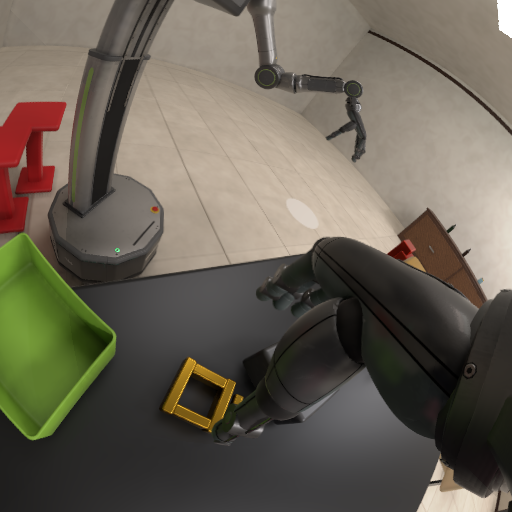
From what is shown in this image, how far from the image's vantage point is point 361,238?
3081 mm

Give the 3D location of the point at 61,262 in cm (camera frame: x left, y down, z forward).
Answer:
(87.2, 2.9, 84.2)

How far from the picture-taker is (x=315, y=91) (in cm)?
74.9

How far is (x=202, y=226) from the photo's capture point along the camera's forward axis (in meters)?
1.609

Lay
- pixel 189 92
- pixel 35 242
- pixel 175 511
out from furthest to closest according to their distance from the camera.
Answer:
pixel 189 92
pixel 35 242
pixel 175 511

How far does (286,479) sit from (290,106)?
335.00 inches

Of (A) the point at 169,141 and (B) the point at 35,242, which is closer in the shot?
(B) the point at 35,242

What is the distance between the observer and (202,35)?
3.797 m

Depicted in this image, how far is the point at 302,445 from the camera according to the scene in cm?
35.2

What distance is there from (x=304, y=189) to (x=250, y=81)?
4.777 m

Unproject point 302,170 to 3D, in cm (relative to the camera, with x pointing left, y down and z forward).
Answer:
(-69.1, -127.1, 340.4)

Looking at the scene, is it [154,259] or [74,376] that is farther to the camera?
[154,259]

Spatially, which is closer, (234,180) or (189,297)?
(189,297)

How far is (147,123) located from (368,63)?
7.101 meters

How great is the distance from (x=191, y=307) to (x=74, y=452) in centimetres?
31.9

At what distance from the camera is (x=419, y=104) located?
4.459 meters

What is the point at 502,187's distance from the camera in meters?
3.318

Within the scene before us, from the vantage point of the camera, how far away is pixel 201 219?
64.72 inches

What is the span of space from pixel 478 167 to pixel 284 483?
6.686 metres

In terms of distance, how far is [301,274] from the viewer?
0.163 metres

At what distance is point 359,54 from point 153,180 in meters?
7.930

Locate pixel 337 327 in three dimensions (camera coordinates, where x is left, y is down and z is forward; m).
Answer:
(-0.030, 0.026, 0.082)

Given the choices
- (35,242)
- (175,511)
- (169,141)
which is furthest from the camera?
(169,141)
